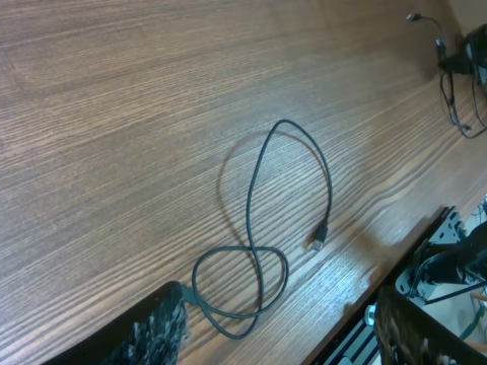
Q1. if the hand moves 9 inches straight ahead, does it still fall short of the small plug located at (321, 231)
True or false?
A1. true

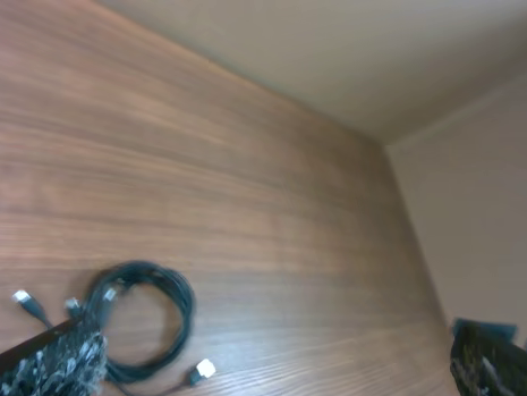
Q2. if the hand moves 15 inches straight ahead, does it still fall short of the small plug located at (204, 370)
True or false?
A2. false

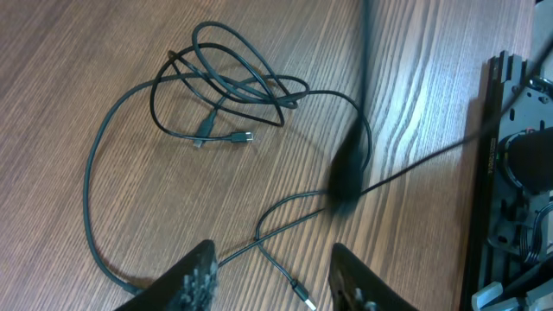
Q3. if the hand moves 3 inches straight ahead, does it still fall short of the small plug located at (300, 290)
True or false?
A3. true

